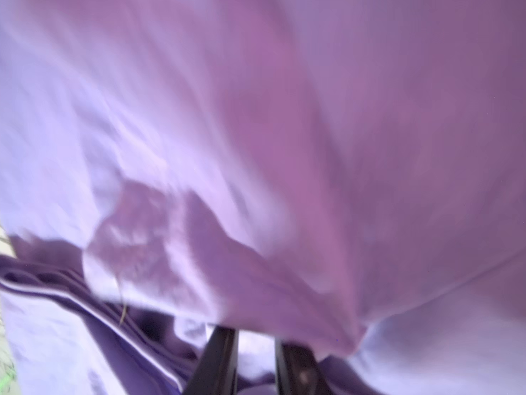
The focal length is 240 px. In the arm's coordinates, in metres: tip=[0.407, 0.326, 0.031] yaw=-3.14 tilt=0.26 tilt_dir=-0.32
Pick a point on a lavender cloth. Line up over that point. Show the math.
Lavender cloth: pixel (428, 169)
Spot straight below the gripper: (259, 314)
Offset right in the picture: about 0.050 m
Offset up in the picture: about 0.060 m
Picture right, in the arm's axes = (cos(yaw), sin(yaw)) = (cos(-3.14), sin(-3.14)) = (-1.000, -0.002)
Picture up, in the arm's axes = (-sin(yaw), cos(yaw)) = (0.002, -1.000)
Move = offset right * picture right + offset up * picture up = 0.050 * (-1.000, -0.002) + 0.060 * (0.002, -1.000) = (-0.050, -0.060) m
Goal = tip + move = (0.407, 0.326) + (-0.050, -0.060) = (0.357, 0.266) m
Distance to move = sqrt((-0.050)^2 + (-0.060)^2) = 0.078 m
Lined up to begin with (within 0.02 m)? 0.078 >= 0.02, so no
